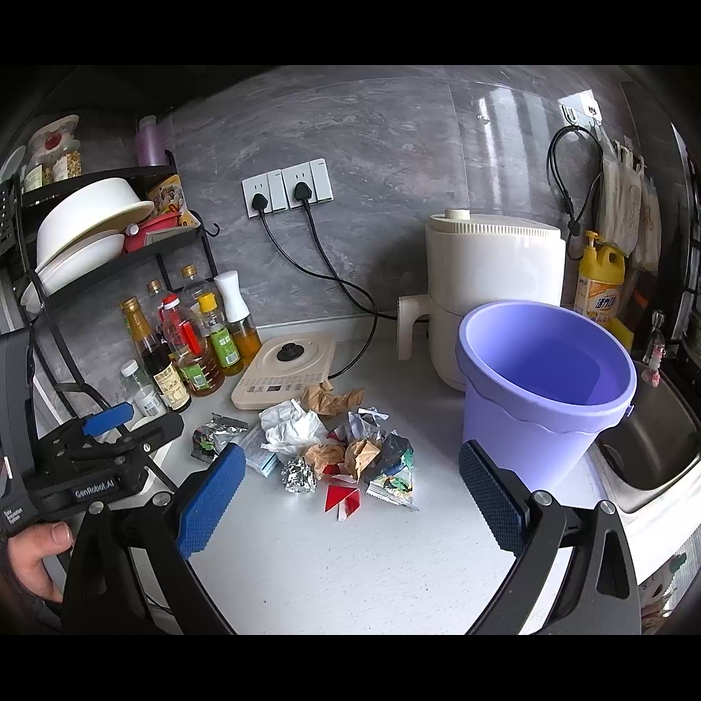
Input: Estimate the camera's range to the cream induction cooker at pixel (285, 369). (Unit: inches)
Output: 19.4 inches.
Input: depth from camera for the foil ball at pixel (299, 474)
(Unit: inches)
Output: 11.3 inches.
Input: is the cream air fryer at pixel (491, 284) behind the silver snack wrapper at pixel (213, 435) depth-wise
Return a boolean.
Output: False
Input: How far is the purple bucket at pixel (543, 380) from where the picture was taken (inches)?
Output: 11.8 inches.
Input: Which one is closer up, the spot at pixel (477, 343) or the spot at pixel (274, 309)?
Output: The spot at pixel (477, 343).
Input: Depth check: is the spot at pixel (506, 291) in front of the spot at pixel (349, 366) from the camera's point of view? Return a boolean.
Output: True
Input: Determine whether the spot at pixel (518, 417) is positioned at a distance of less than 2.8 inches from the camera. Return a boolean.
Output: False
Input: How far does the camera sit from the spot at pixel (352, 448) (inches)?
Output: 10.0 inches.
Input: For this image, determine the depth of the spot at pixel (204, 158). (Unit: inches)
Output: 15.1 inches.
